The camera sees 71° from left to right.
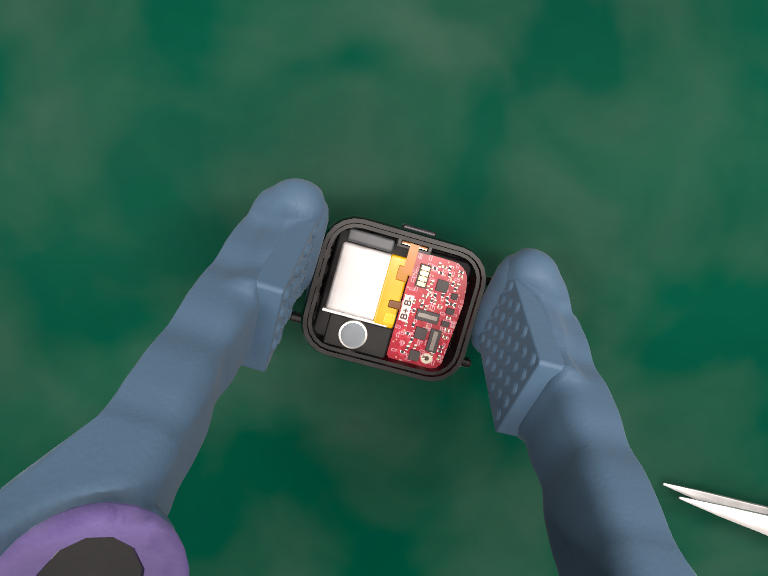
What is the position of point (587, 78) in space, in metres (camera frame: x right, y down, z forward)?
(0.059, -0.061, 0.155)

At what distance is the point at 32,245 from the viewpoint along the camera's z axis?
15.0 cm

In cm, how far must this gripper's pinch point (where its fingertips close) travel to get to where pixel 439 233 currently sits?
2.7

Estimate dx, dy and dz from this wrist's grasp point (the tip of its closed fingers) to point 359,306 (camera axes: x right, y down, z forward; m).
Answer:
(-0.011, 0.010, 0.000)

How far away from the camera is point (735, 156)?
0.161 metres

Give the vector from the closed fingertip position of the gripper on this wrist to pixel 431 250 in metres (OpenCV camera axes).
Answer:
(0.007, -0.004, 0.000)

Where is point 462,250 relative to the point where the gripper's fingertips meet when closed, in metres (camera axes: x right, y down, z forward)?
(0.015, -0.004, -0.001)

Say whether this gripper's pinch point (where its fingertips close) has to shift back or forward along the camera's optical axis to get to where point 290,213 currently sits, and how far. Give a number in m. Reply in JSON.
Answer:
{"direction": "back", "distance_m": 0.020}

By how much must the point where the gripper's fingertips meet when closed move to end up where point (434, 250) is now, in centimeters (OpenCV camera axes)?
(0.8, -0.5, 0.7)

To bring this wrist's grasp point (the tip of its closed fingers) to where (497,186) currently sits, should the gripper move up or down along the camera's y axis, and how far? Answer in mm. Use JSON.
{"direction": "up", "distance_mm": 25}

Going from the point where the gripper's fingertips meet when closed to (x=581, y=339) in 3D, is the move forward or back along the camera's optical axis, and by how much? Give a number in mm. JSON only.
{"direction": "back", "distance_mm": 21}

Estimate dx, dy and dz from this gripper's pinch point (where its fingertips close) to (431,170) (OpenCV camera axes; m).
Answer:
(0.009, -0.029, 0.020)

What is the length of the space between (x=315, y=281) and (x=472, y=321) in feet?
0.135

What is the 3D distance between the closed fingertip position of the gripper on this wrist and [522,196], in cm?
4.8

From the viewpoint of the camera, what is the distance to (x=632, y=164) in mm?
159

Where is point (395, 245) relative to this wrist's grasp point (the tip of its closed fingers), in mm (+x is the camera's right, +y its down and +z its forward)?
(-2, -6, 3)

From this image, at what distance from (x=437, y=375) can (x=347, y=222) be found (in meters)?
0.045

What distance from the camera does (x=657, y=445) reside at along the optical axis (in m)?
0.173

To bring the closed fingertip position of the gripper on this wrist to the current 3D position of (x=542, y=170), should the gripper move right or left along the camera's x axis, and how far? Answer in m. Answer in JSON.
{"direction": "right", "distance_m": 0.042}

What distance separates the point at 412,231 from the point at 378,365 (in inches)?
1.38
